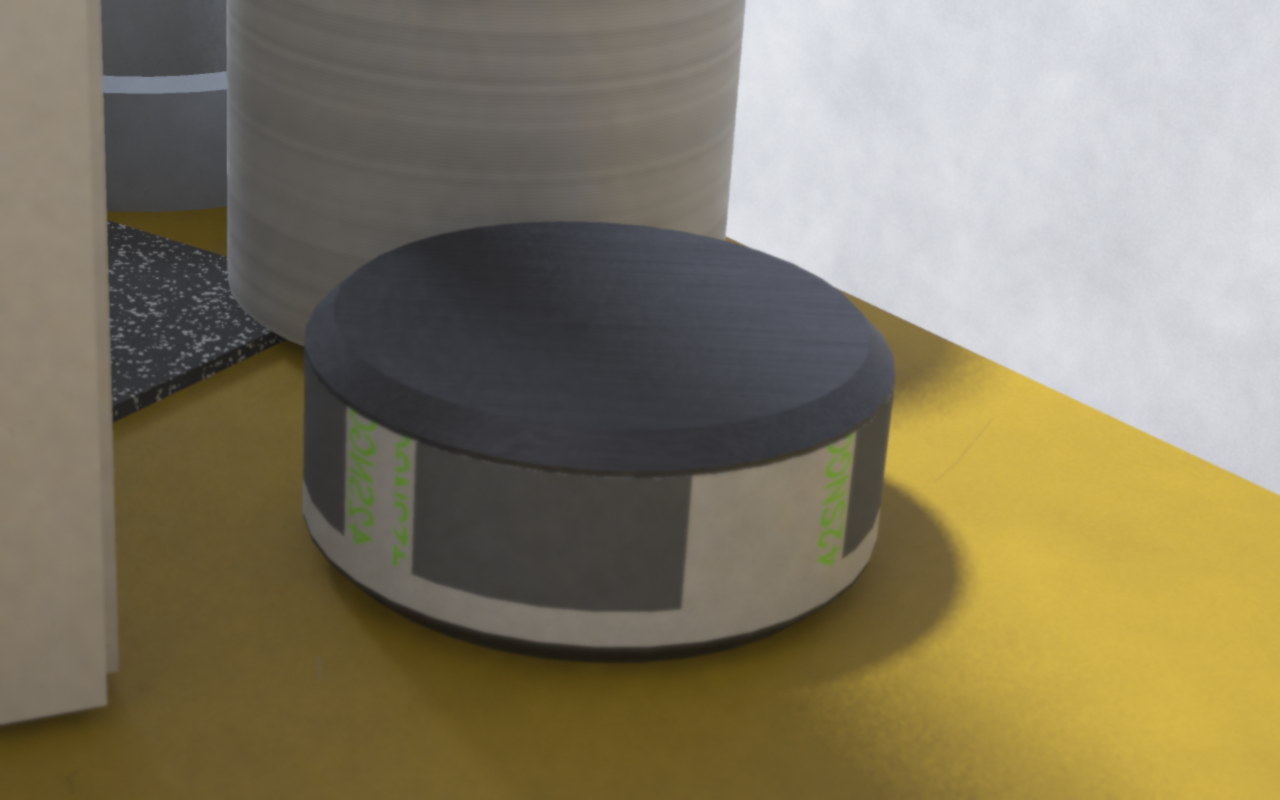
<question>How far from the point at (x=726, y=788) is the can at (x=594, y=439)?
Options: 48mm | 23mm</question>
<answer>48mm</answer>
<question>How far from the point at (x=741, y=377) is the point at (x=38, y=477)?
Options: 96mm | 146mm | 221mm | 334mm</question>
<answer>96mm</answer>
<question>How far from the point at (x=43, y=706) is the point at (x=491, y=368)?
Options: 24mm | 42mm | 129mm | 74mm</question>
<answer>74mm</answer>
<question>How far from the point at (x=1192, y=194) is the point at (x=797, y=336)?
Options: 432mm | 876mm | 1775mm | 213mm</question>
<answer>432mm</answer>
